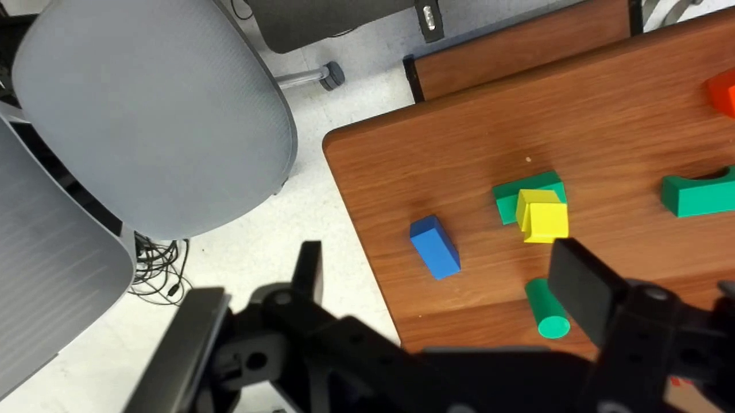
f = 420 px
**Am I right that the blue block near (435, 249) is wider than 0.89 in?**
Yes.

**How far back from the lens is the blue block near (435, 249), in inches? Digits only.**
17.1

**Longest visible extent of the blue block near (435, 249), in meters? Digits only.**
0.067

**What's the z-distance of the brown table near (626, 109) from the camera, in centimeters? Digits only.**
37.1

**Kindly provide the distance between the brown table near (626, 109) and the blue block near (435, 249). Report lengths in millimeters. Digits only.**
214

